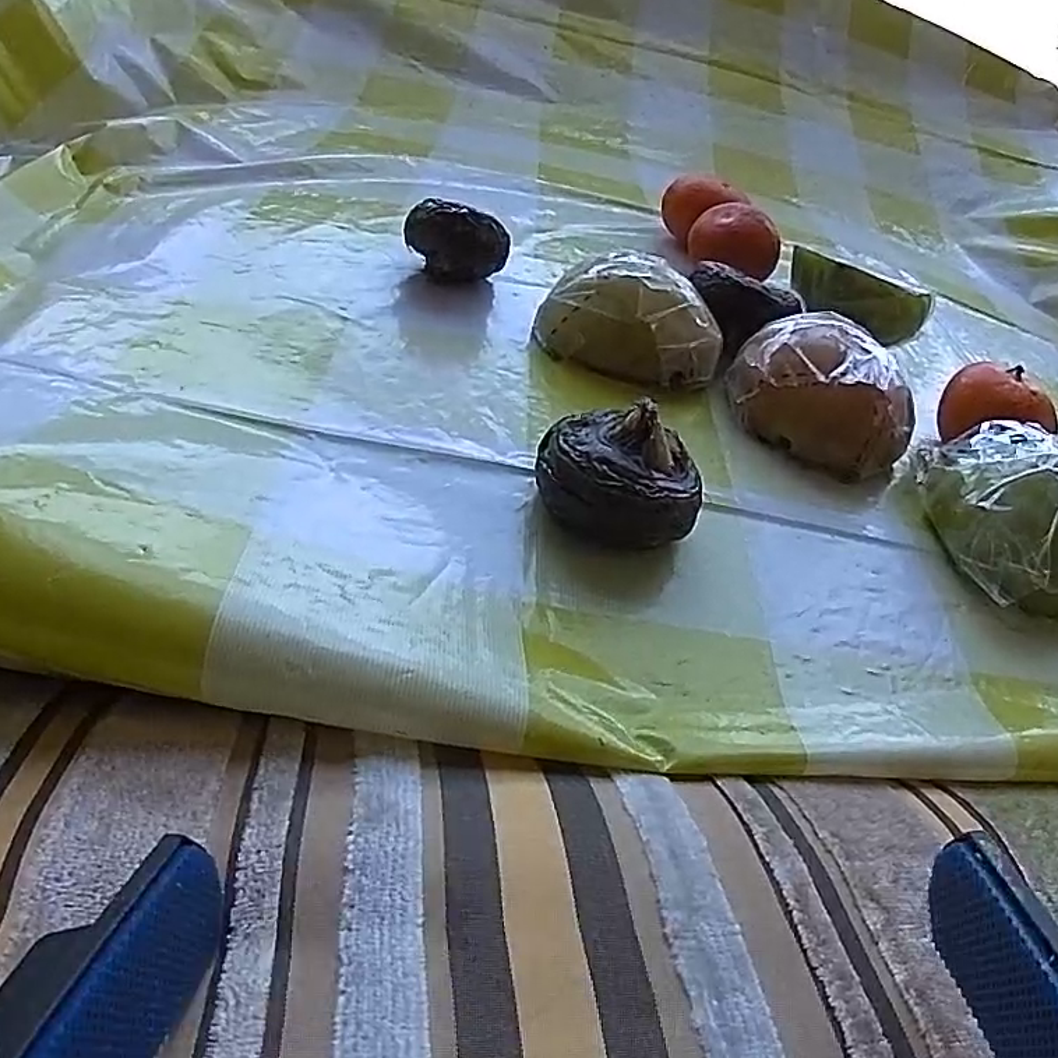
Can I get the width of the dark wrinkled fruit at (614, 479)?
1.5 in
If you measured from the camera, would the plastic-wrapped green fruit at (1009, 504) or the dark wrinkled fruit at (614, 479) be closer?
the dark wrinkled fruit
